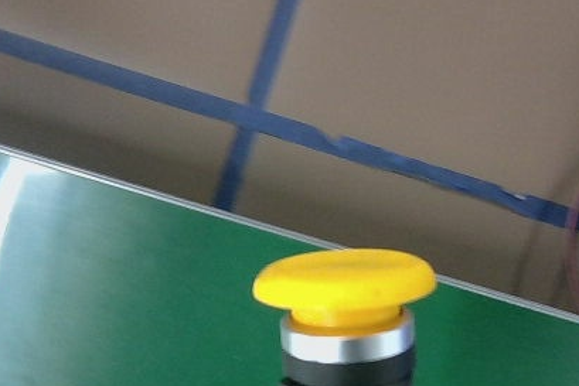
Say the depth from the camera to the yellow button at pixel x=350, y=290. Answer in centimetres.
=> 13.2 cm.
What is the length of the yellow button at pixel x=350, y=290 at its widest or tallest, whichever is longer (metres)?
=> 0.038 m.
